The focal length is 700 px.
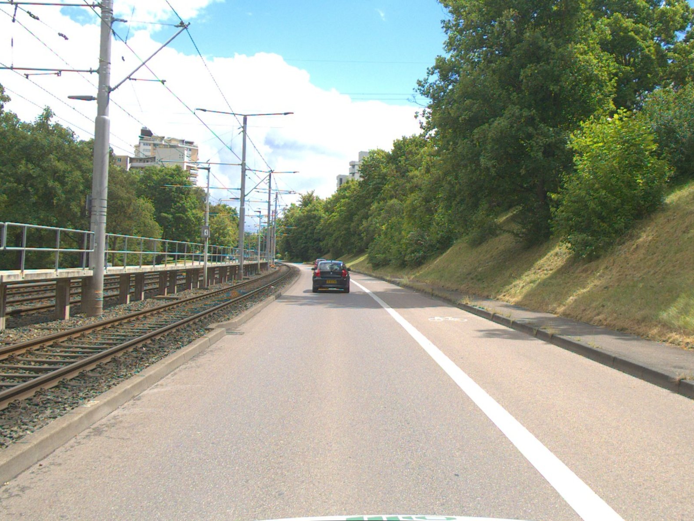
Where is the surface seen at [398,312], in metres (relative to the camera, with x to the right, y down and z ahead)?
(1.52, 1.45, 20.54)

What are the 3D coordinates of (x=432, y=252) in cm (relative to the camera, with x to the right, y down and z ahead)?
(638, -61, 5219)

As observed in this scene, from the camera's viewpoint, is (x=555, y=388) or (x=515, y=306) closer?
(x=555, y=388)

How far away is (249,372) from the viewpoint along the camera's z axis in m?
9.57

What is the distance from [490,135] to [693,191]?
7.48m

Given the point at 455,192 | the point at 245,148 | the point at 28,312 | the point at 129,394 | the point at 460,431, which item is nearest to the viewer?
the point at 460,431

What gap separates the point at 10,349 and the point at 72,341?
46.2 inches

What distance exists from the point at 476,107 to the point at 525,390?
2089cm

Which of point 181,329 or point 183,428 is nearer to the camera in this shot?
point 183,428

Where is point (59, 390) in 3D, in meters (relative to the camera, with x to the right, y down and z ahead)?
(-3.39, 1.46, 8.37)

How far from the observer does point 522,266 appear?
27.9 meters

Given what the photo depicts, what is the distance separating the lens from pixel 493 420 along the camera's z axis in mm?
6792

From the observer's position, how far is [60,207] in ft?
152

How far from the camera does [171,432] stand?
20.8 feet

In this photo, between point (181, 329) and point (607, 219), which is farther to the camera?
point (607, 219)

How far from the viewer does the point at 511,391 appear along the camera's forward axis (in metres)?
8.27

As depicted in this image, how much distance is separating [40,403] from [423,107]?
81.7 ft

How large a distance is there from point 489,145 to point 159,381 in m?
20.7

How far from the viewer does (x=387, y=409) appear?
729 cm

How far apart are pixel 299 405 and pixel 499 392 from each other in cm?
246

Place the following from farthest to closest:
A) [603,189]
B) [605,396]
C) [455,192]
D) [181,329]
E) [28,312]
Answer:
[455,192], [603,189], [28,312], [181,329], [605,396]

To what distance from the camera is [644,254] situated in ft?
59.4

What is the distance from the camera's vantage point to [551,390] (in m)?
8.33
